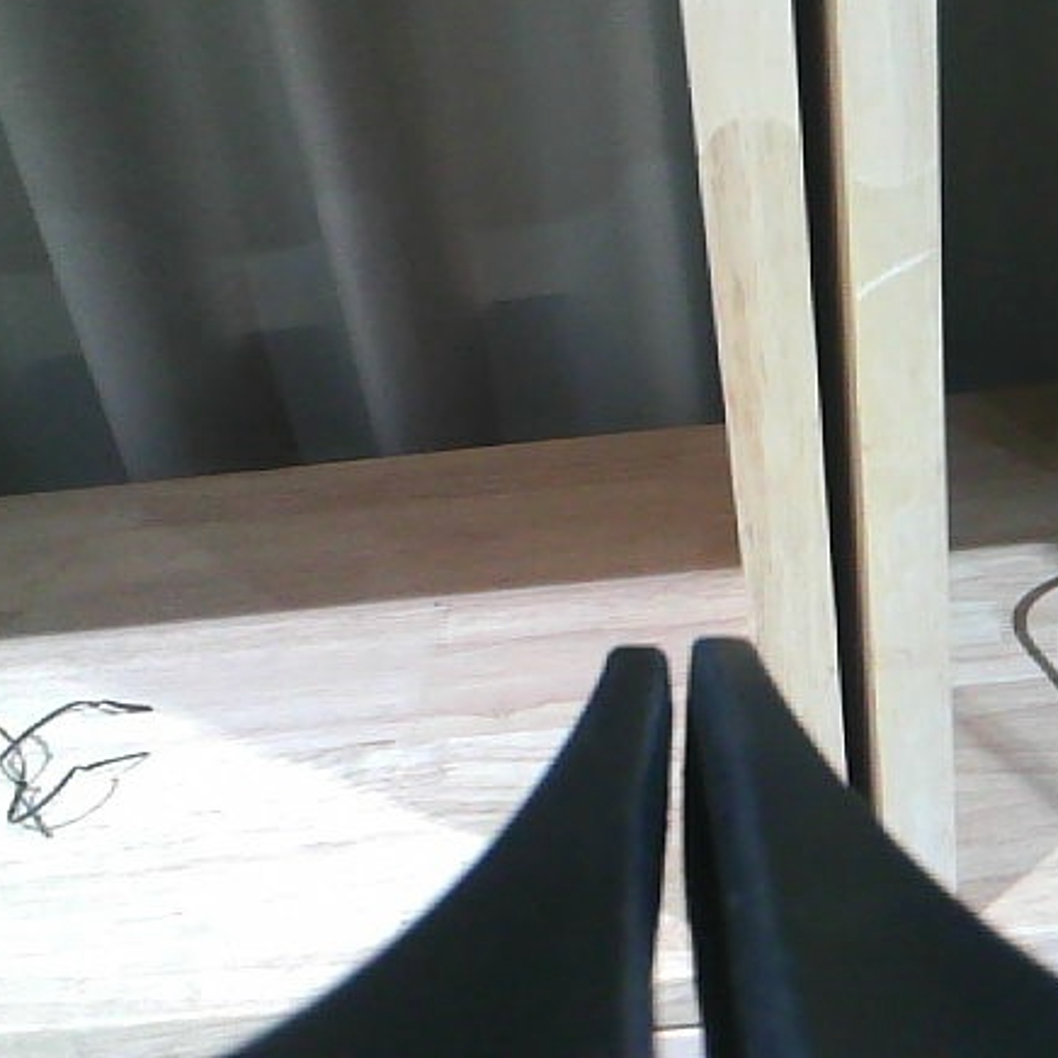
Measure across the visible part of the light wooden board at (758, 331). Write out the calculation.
Physical size ≈ 1.8 cm
Opposite edges: (716, 336), (810, 327)
Size in pixels = √((810 − 716)² + (336 − 327)²) = 94 px
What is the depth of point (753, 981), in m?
0.065
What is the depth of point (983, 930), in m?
0.071
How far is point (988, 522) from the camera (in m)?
0.457
